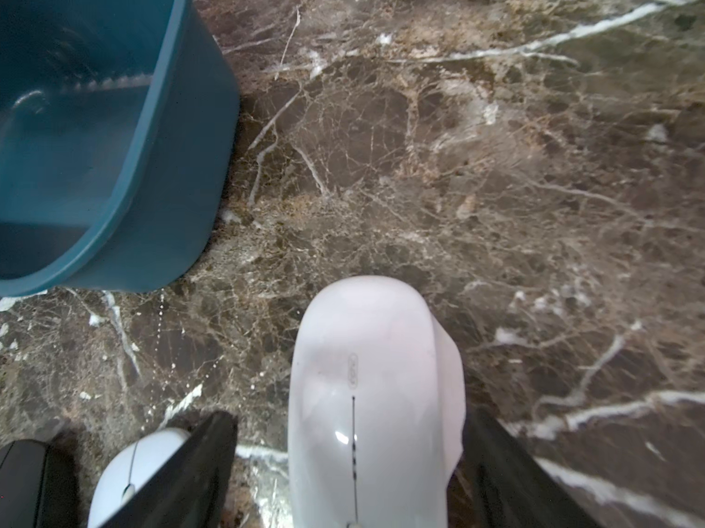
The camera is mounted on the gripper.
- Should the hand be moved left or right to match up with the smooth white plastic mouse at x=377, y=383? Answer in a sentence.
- In this image, the smooth white plastic mouse at x=377, y=383 sits on the gripper's right.
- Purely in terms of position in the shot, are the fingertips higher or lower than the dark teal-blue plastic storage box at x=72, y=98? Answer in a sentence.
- The fingertips are lower in the shot.
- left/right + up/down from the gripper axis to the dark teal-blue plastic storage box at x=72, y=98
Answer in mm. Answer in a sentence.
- The in-plane displacement from the gripper axis to the dark teal-blue plastic storage box at x=72, y=98 amounts to 214 mm to the left and 80 mm up.
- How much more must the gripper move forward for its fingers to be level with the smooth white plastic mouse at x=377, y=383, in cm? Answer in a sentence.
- In the pointing direction, the distance still to close between the jaws and the smooth white plastic mouse at x=377, y=383 is 1.5 cm.
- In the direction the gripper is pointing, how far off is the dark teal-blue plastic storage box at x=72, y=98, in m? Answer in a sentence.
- The fingertips would come level with the dark teal-blue plastic storage box at x=72, y=98 after a forward move of 0.201 m.
